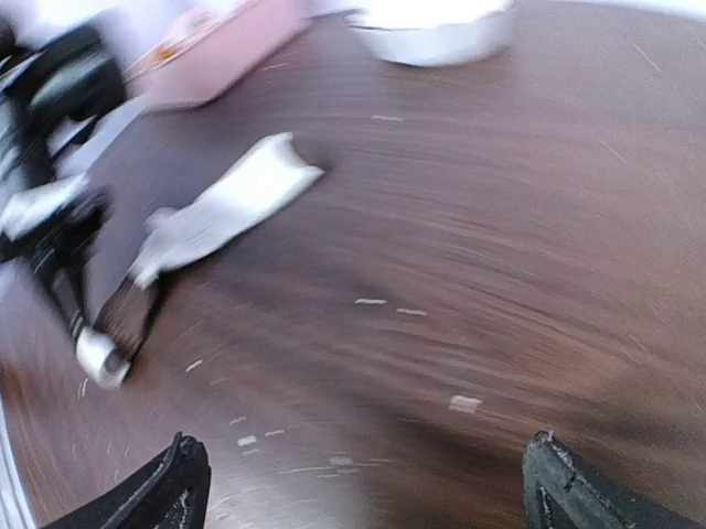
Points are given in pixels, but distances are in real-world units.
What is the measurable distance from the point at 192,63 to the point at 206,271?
31.3 centimetres

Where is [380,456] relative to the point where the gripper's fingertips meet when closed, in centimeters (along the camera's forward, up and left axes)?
(4.1, -2.2, -0.7)

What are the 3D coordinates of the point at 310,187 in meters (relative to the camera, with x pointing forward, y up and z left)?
(0.242, 0.049, 0.032)

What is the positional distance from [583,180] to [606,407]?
0.379 feet

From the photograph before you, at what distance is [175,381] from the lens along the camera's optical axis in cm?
19.2

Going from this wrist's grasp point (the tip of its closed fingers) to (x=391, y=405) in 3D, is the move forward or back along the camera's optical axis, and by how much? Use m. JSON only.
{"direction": "forward", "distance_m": 0.052}

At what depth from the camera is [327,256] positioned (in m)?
0.202

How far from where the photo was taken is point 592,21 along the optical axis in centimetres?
25.6

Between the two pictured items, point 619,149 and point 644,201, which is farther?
point 619,149

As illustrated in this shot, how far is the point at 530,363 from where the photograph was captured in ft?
0.433

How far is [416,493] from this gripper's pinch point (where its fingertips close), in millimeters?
46

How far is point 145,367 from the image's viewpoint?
20.8 cm

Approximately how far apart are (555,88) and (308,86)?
9.09 inches

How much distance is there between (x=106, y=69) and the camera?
7.20 inches

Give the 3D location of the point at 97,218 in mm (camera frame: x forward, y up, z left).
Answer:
(221, 31, 186)

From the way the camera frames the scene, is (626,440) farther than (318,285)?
No

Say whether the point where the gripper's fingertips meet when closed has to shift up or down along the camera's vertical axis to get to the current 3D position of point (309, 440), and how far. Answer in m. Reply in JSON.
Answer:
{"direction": "down", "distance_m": 0.022}

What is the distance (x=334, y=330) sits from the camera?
17.4 cm

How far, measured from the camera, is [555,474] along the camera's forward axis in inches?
2.92

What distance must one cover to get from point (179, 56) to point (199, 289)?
1.075ft

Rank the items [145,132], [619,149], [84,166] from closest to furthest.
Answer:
[619,149] → [145,132] → [84,166]

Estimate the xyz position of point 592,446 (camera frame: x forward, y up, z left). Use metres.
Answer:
(0.105, -0.066, -0.084)

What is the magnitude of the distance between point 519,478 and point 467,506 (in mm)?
21

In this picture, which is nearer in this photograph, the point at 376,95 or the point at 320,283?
the point at 320,283

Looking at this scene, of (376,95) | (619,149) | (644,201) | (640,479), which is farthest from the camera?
(376,95)

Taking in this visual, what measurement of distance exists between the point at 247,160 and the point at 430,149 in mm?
151

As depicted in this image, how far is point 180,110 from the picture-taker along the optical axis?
473 mm
